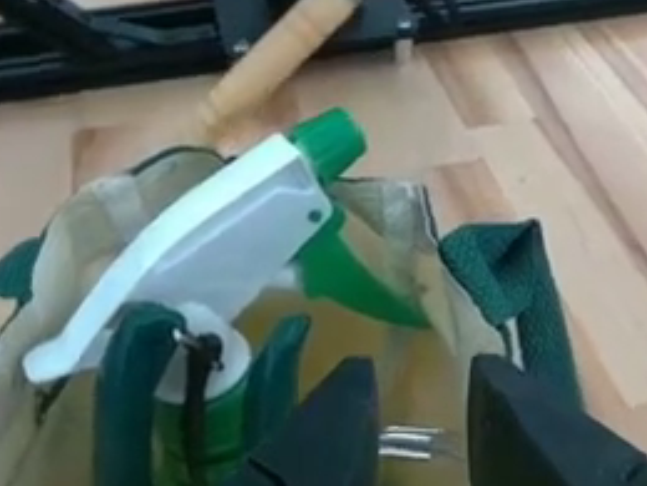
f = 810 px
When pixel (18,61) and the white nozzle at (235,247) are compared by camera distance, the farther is pixel (18,61).
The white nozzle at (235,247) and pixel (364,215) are 37 mm apart.
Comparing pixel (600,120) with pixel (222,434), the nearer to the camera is pixel (222,434).
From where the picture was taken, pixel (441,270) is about 193 mm away.
